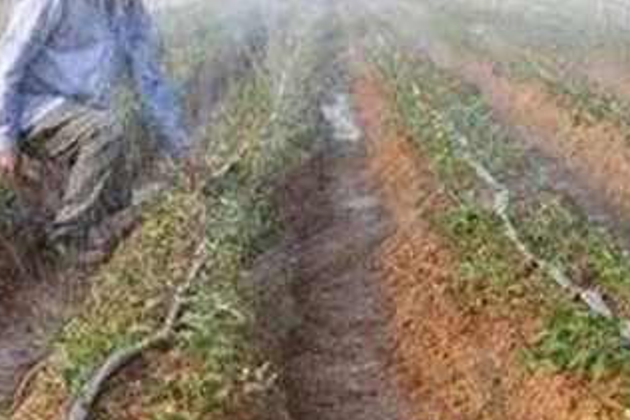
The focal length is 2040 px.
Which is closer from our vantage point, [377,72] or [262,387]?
[262,387]

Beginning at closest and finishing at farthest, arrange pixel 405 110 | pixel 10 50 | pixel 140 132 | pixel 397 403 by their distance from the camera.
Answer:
pixel 397 403, pixel 10 50, pixel 140 132, pixel 405 110

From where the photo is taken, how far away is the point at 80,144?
10.7m

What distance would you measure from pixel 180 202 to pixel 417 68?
1456 cm

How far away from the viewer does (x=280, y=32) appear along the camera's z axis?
41.7 metres

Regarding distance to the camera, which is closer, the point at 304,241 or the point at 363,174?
the point at 304,241

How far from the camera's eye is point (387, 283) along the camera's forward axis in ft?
35.5

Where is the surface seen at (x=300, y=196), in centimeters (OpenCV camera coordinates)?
(-10, -9, 1374)

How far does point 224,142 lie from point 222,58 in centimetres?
1319

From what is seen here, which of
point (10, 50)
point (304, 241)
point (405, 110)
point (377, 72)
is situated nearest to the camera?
point (10, 50)

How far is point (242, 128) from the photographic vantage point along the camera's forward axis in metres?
16.7

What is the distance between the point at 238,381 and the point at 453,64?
2405 centimetres

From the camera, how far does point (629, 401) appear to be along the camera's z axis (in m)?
6.35

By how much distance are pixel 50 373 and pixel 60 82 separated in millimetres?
3644

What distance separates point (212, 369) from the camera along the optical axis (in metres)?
6.84

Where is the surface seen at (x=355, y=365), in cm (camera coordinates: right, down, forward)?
(19, 71, 928)

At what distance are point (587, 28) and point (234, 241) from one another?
29606 millimetres

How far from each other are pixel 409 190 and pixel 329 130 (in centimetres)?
563

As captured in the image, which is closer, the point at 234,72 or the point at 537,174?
the point at 537,174

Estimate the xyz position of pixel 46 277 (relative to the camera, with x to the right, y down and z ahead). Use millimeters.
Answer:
(-1471, 372, 11166)

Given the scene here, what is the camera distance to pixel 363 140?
18798 mm

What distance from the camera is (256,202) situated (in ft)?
37.4

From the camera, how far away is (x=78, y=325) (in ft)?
26.8
